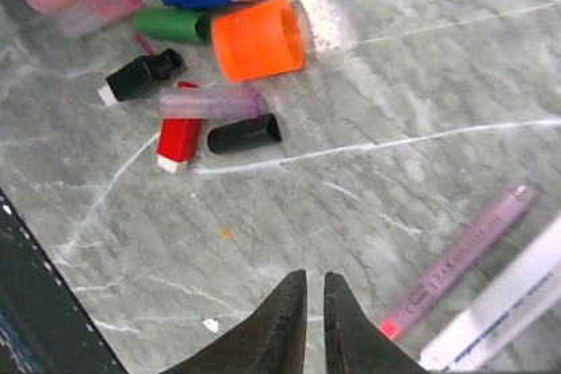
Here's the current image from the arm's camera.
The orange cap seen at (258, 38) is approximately 34 millimetres in width.
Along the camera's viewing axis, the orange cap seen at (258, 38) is 200 millimetres out.
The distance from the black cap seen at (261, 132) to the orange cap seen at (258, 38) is 37 millimetres.
